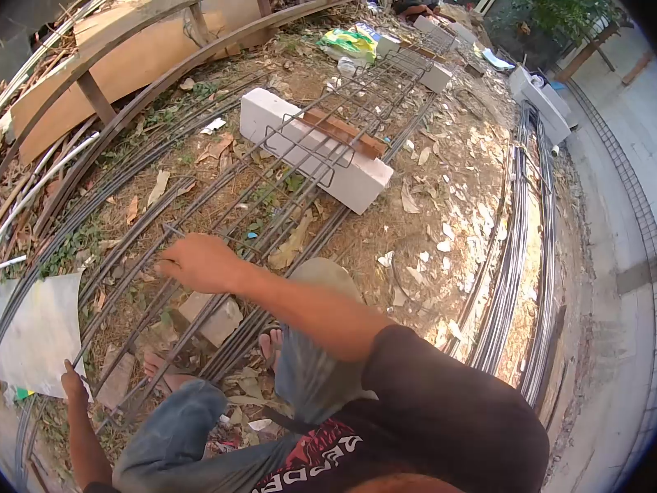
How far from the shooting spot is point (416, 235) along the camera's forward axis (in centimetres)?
101.7

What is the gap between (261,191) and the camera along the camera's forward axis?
0.841 meters

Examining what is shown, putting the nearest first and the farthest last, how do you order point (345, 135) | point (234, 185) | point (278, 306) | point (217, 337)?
point (278, 306) → point (217, 337) → point (345, 135) → point (234, 185)

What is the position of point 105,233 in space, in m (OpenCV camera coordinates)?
(-0.748, -0.041, 0.606)

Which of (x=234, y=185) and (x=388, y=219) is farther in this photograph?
(x=388, y=219)

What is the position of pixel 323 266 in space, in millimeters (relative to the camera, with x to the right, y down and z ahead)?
(-8, 33, 418)

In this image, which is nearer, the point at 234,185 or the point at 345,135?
the point at 345,135

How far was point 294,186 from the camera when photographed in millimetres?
896

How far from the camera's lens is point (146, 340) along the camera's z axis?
55.0 cm

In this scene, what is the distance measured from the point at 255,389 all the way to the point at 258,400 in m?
0.041

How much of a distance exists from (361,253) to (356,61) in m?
1.226

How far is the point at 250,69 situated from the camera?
3.393ft

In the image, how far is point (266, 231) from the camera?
0.774 metres

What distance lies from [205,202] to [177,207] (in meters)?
0.100

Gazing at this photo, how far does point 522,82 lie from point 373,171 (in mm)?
3397

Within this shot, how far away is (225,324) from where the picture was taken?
2.165 ft

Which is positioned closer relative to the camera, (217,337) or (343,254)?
(217,337)

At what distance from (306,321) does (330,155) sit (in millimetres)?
571

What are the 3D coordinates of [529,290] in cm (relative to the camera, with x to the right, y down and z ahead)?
(124.6, 27.2, 117.5)

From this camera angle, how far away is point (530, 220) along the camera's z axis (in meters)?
1.345

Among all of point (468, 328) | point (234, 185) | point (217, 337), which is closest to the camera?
point (217, 337)

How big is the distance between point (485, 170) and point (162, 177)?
1755 mm

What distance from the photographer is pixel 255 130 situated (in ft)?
2.674
